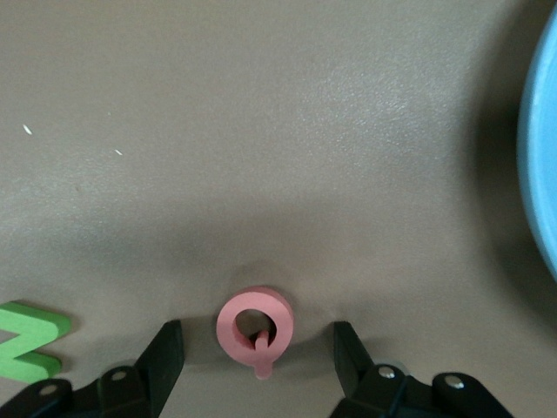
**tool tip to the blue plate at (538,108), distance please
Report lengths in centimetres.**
14.4 cm

